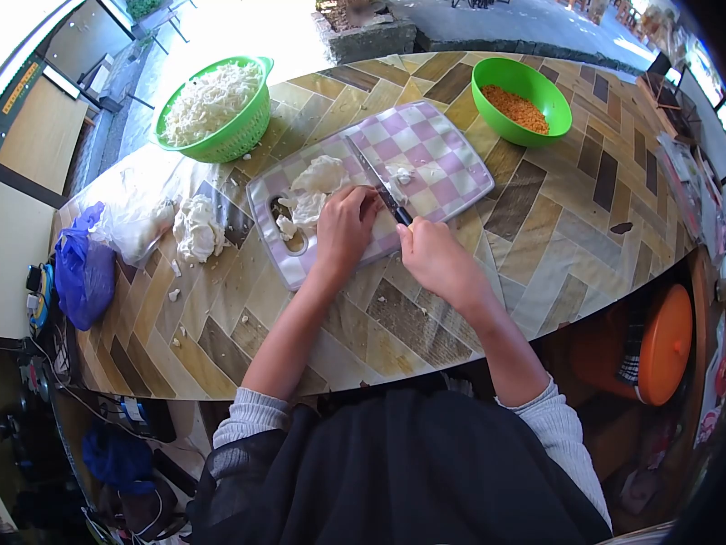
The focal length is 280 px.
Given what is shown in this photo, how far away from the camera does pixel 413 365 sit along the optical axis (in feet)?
1.177

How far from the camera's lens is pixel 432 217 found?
1.260ft

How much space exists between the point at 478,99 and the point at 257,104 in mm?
347

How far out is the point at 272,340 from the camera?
324 millimetres

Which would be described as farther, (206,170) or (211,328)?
(206,170)

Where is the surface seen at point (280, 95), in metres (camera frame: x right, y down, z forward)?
(-0.161, -0.362, 0.470)

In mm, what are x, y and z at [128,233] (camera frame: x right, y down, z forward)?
(-447, -72, 393)

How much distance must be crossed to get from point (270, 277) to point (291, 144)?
9.30 inches

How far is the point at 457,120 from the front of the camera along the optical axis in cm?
42.4

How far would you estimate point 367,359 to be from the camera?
0.367 metres

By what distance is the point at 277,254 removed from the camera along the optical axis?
0.389 meters

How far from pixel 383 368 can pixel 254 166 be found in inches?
15.40

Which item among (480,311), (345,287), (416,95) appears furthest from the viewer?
(416,95)

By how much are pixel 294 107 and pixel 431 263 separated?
0.408m

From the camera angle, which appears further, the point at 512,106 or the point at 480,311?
the point at 512,106

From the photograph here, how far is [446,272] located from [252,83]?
0.395 m

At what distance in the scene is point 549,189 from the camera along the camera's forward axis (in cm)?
39.3

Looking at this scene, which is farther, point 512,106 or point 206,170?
point 206,170

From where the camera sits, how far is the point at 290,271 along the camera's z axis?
0.382 metres

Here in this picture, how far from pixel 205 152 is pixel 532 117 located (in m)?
0.573

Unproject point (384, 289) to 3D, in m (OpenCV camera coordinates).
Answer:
(0.029, 0.024, 0.382)

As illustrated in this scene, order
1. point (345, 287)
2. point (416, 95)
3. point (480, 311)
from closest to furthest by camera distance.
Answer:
1. point (480, 311)
2. point (345, 287)
3. point (416, 95)

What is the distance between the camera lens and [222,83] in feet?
1.049
